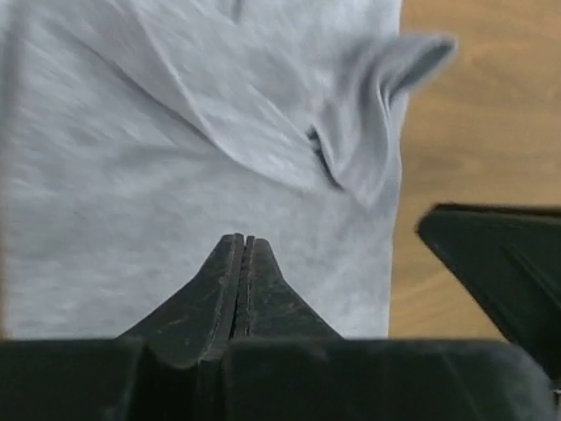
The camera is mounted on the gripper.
Looking through the camera, the spot at pixel (87, 131) is about one hundred ninety millimetres away.
Looking through the camera, the spot at pixel (330, 109) is about two hundred sixty millimetres away.
Looking through the camera, the spot at pixel (203, 127) is about two hundred nineteen millimetres away.
Looking through the camera, the spot at pixel (376, 168) is about two hundred seventy-seven millimetres away.
